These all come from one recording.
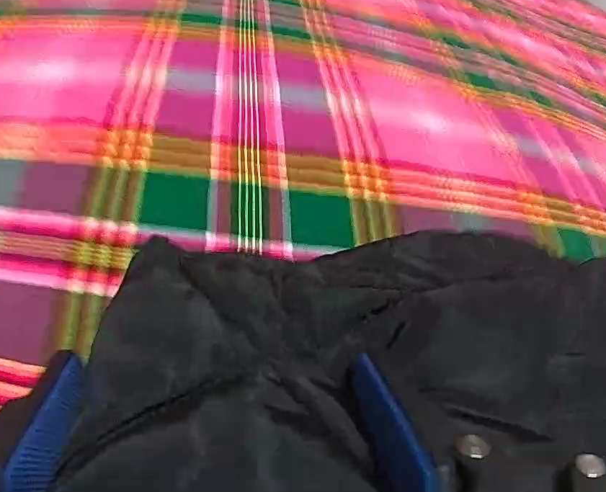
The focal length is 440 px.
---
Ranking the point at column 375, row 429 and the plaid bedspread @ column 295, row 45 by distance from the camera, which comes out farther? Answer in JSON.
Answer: {"answer": "plaid bedspread @ column 295, row 45"}
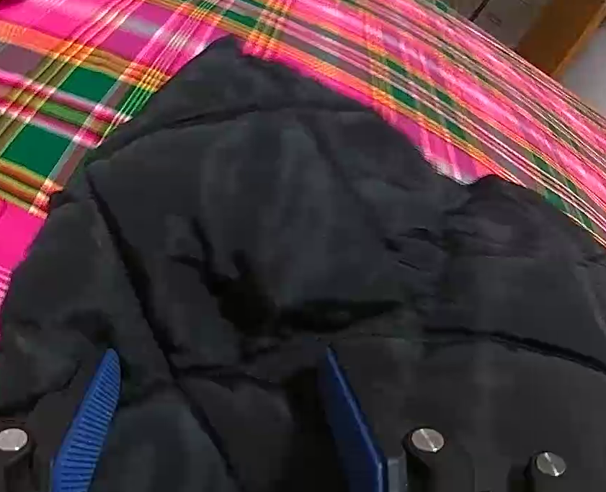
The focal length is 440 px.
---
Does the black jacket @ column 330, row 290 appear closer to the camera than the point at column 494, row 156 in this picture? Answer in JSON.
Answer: {"answer": true}
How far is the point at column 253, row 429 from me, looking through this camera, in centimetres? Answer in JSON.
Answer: {"answer_cm": 11}
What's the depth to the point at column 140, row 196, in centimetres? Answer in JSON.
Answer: {"answer_cm": 13}
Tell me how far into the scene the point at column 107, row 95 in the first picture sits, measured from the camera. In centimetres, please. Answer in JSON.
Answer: {"answer_cm": 24}
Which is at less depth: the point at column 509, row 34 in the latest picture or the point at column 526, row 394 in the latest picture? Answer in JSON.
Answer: {"answer": "point at column 526, row 394 in the latest picture"}
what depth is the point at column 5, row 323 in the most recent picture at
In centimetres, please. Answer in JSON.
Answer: {"answer_cm": 10}
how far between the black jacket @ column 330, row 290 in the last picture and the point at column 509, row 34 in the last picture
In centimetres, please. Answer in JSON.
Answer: {"answer_cm": 336}
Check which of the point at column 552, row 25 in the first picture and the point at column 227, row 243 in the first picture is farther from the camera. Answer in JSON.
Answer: {"answer": "point at column 552, row 25 in the first picture"}
